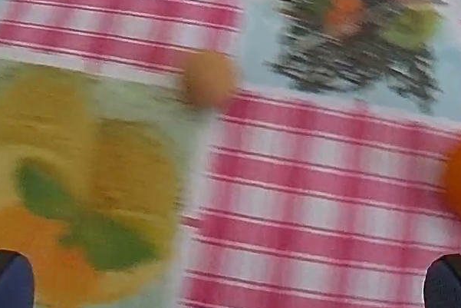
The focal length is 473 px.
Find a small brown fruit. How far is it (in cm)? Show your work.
Pixel: (208, 79)
Edge pixels: (179, 80), (238, 80)
Span in pixels = 238 - 179 = 59 px
Physical span ≈ 2.5 cm
Depth = focal length × physical span / span in pixels = 473 × 2.5 / 59 = 20.0 cm
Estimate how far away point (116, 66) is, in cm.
21.7
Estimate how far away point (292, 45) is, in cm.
22.3
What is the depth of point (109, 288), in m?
0.179
